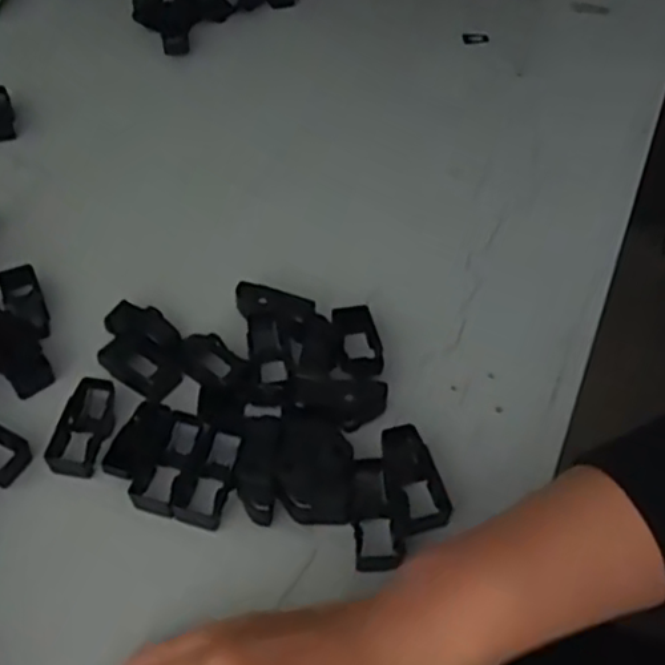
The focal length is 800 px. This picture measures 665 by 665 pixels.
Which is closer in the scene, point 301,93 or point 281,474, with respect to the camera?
point 281,474

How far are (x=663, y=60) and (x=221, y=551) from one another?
602mm

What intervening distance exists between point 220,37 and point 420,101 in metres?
0.20

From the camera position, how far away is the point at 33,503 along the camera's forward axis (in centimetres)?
39.8

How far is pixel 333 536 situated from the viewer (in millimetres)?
389

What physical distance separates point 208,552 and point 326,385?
10.3cm

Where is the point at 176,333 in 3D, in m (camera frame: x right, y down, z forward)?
(-0.091, 0.000, 0.464)

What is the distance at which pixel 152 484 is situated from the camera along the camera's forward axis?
0.40m

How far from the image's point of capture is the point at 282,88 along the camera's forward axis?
0.65m

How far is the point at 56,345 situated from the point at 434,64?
41.0 cm

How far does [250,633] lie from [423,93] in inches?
18.82

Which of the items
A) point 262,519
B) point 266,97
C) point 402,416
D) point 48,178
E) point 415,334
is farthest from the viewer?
point 266,97

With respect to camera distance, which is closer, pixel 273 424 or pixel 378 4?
pixel 273 424

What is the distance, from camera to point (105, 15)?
0.71 m

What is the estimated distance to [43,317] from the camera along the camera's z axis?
0.47m

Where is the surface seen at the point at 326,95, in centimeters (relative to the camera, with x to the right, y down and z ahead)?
(-0.5, -19.6, 65.0)

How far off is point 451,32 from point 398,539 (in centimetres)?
51.4

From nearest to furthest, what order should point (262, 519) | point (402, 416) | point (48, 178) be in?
point (262, 519) < point (402, 416) < point (48, 178)

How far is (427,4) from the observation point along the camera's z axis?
76.6 centimetres

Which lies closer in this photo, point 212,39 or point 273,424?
point 273,424

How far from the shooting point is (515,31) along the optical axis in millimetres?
722

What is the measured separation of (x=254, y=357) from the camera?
0.46 metres

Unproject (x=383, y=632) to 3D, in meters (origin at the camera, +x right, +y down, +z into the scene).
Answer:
(0.018, 0.106, 0.291)
